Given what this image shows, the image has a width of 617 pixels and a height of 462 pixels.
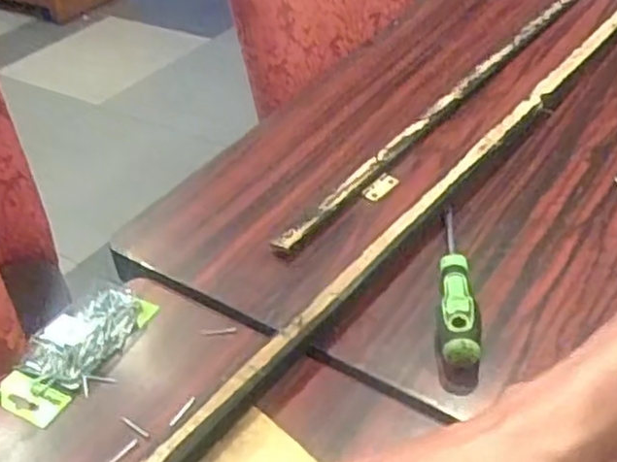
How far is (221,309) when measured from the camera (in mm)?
549

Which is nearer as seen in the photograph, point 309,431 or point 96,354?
point 309,431

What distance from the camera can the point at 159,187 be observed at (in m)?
2.171

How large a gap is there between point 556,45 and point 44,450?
690 mm

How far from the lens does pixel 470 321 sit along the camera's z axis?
47.1cm

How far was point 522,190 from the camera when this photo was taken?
2.082 ft

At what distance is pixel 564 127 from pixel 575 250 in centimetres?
17.3

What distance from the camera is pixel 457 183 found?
0.615 m

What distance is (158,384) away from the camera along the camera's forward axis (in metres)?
0.495

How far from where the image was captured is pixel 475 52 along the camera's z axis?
83.6 centimetres

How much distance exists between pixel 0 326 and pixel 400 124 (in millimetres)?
425

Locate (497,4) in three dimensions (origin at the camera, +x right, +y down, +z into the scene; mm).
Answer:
(244, -294, 939)

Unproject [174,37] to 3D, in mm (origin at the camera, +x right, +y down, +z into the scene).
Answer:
(-513, -741, 2744)

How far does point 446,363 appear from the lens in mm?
472

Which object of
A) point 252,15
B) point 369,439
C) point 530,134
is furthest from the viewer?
point 252,15

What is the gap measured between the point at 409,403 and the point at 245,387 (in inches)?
4.20

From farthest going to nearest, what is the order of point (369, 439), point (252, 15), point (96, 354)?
point (252, 15), point (96, 354), point (369, 439)

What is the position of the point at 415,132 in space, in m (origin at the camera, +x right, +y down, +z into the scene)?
(0.103, -0.095, 0.694)

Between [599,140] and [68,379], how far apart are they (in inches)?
20.23

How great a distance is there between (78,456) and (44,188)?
182.3cm

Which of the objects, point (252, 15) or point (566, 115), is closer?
point (566, 115)

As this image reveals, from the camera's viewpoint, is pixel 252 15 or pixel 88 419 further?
pixel 252 15

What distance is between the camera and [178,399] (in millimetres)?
488
